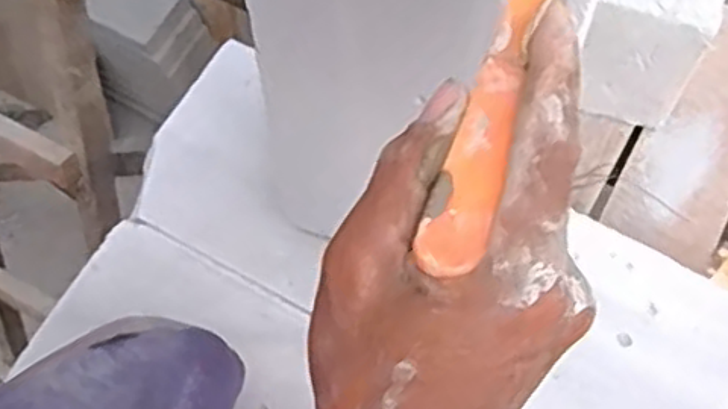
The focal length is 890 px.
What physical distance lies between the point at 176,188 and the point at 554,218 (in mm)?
615

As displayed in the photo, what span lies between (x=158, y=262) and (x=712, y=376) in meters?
0.490

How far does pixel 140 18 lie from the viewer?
2.548 meters

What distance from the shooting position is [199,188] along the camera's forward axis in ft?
2.711

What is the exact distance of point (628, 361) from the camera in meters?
0.743

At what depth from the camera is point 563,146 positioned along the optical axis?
25.4cm

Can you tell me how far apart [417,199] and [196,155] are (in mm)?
590

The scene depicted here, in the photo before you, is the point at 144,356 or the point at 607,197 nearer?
the point at 144,356

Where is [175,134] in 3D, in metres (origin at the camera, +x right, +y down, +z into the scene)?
(-0.173, -0.065, 0.840)

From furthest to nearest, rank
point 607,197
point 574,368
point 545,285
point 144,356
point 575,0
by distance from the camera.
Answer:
point 607,197 → point 574,368 → point 144,356 → point 575,0 → point 545,285

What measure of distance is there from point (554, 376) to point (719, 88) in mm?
388

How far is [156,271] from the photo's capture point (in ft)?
2.657

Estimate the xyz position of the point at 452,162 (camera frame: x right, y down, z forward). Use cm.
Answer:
(2.7, -1.3, 26.8)

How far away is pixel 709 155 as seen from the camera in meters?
0.888

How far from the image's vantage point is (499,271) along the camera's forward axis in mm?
250

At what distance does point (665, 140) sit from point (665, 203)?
7.5 centimetres

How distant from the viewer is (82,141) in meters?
1.370

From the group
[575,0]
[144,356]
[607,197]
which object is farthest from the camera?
[607,197]

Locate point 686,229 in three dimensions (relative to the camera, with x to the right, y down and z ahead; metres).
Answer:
(0.318, 0.025, 0.855)

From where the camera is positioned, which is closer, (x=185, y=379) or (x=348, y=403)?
(x=348, y=403)

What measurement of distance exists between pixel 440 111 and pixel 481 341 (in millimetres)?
72

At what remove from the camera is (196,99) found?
2.775 ft

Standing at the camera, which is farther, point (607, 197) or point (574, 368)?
point (607, 197)
